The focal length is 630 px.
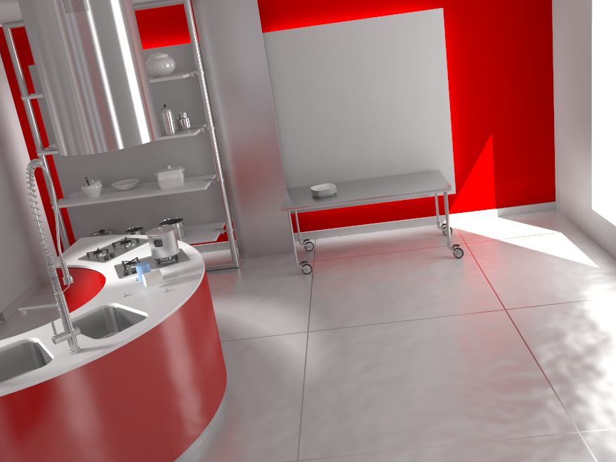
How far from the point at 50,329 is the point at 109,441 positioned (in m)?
0.68

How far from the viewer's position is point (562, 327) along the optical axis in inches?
171

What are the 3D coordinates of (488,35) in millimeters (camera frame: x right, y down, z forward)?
(1780, -1927, 6198)

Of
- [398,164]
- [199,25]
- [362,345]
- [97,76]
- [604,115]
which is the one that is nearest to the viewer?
[97,76]

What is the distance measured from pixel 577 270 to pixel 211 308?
122 inches

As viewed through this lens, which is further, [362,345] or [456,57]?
[456,57]

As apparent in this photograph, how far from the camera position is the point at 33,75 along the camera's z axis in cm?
620

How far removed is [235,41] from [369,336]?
3.09 meters

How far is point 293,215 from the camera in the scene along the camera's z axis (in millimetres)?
6855

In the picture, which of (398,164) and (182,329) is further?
(398,164)

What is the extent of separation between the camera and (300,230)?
6905 millimetres

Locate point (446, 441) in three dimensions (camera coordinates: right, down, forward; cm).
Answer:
(75, 113, 338)

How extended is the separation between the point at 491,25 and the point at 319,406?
4.22 meters

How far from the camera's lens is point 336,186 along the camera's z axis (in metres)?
6.22

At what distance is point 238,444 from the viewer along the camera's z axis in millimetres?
3625

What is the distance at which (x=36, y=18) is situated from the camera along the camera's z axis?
3.63 metres

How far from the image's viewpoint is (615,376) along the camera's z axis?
371cm

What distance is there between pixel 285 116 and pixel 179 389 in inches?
136

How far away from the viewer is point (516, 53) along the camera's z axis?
624cm

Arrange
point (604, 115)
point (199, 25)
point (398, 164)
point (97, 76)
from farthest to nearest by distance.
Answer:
point (398, 164)
point (199, 25)
point (604, 115)
point (97, 76)

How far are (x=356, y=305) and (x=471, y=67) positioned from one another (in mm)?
2807

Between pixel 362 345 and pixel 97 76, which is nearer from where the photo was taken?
pixel 97 76

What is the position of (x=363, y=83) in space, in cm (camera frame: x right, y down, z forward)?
(54, -143, 610)
